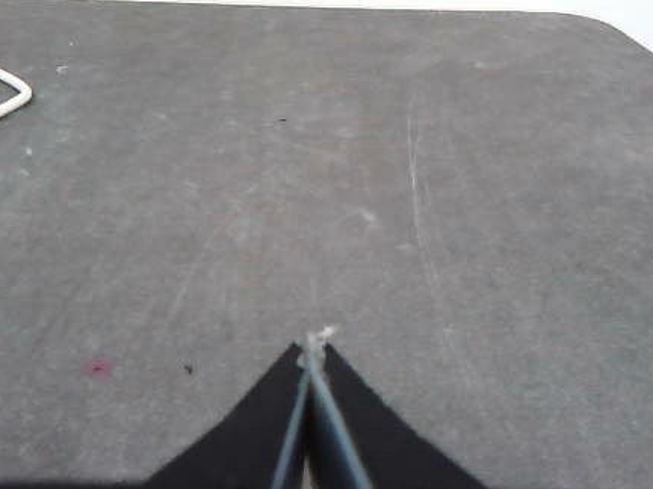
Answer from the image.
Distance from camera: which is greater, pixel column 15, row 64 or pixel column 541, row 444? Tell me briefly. Probably pixel column 15, row 64.
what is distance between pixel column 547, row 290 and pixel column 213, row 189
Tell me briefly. 19.7 cm
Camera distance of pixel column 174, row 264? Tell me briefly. Around 34.3 cm.
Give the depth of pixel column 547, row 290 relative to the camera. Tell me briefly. Approximately 34.8 cm.
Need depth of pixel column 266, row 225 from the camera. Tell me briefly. 37.8 cm.
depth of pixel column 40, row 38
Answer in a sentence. I'd estimate 59.4 cm.
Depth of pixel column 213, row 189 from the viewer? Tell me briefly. 40.5 cm from the camera.
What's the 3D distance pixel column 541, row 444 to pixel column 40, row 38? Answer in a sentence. My estimate is 53.4 cm.
